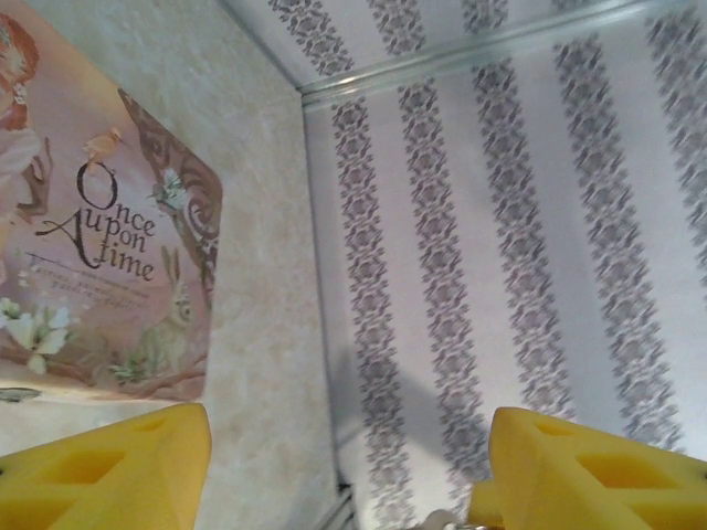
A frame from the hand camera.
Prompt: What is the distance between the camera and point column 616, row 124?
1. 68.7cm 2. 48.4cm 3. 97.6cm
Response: 1

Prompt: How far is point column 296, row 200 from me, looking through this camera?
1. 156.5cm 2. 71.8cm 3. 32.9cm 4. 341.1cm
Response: 2

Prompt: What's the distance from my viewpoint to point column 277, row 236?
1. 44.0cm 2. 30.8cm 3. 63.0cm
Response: 3

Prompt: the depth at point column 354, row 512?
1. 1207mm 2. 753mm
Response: 2

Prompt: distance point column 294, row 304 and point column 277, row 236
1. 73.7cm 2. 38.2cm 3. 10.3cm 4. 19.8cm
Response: 3

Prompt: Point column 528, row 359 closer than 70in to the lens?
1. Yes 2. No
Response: 1

